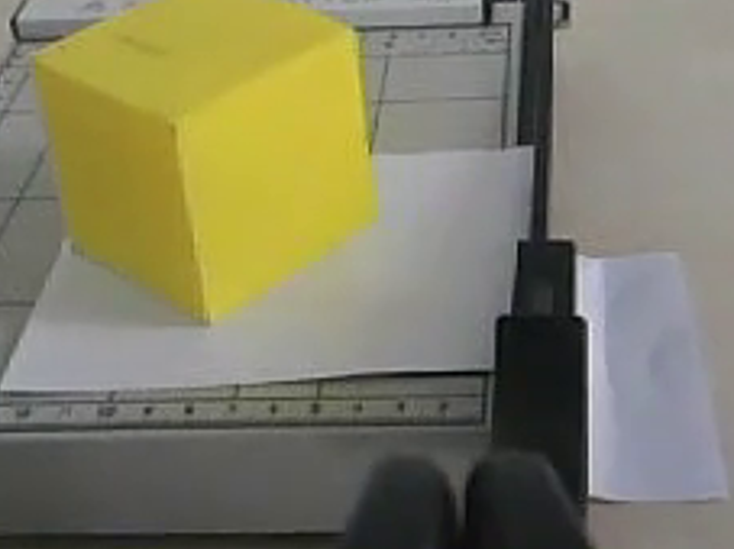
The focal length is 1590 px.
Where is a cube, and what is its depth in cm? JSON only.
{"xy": [205, 114], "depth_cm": 38.2}
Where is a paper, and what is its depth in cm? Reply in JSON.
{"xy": [405, 298], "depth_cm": 40.9}
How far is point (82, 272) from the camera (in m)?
0.428
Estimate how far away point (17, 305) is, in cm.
41.9
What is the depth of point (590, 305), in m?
0.460
